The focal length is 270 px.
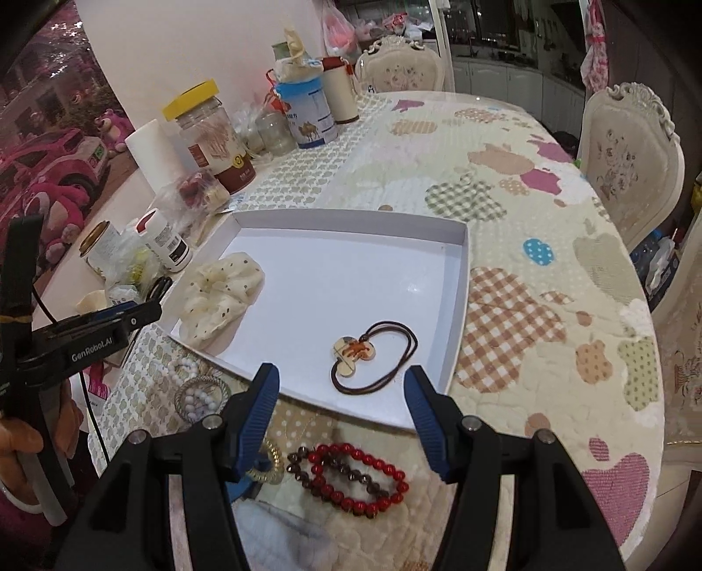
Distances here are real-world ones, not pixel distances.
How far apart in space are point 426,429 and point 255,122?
0.698 m

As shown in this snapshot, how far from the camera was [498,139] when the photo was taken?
1.336ft

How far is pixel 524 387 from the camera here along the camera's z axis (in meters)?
0.176

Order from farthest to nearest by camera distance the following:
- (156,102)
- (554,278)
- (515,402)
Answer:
(156,102) → (554,278) → (515,402)

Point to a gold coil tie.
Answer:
(268, 466)

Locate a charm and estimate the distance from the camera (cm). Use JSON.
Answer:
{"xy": [364, 352], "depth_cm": 22.6}

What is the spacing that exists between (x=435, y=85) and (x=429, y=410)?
1613mm

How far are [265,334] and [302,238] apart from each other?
0.461 feet

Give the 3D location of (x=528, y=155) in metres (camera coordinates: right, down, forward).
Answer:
(0.359, -0.275, 0.358)

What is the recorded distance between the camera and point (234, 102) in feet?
1.885

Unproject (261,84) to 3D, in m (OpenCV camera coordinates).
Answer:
(-0.248, -0.694, 0.631)

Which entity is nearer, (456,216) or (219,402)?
(219,402)

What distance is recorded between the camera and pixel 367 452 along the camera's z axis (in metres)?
0.185

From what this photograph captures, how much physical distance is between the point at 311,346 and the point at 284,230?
0.629ft

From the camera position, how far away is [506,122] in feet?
1.501

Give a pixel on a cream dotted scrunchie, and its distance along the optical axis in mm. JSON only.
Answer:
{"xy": [220, 290], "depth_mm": 291}

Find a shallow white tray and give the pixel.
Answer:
(459,308)

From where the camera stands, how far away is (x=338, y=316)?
0.856ft

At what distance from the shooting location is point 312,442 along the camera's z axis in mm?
199

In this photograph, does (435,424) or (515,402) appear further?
(515,402)

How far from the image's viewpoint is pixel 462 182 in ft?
1.128
